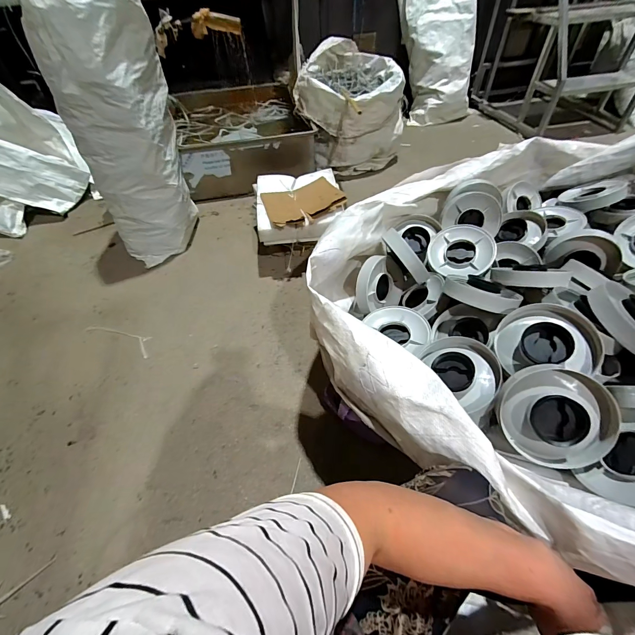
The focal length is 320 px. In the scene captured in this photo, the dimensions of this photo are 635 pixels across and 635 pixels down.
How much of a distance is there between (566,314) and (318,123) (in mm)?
1555

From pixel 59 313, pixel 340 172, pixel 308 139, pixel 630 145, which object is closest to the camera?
pixel 630 145

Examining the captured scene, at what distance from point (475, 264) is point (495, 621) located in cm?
68.3

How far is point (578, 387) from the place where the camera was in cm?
54.0

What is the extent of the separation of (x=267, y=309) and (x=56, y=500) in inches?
30.95

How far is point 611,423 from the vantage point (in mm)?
489

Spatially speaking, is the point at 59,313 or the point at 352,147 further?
the point at 352,147

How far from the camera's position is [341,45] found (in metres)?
1.929

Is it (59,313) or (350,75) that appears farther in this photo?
(350,75)

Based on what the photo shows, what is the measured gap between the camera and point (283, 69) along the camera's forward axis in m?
2.182

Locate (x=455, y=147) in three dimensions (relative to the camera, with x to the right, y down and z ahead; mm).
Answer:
(901, -1109, 2100)

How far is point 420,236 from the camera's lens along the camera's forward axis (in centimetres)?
90.2

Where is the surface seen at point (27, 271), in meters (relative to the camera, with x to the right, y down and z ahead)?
(-1.254, -0.197, 1.389)

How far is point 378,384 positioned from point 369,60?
2.149 metres

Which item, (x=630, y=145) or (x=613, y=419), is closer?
(x=613, y=419)

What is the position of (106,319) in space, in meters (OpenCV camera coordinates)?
(-0.773, 0.009, 1.174)

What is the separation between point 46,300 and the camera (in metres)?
1.212

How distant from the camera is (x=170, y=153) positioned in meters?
1.245

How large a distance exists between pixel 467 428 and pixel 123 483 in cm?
85.3

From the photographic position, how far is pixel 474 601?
1.663 feet

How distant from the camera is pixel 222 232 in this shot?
153.8 cm

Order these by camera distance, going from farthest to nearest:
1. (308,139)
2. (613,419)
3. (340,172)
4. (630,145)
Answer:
(340,172), (308,139), (630,145), (613,419)

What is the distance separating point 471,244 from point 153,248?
3.976 ft
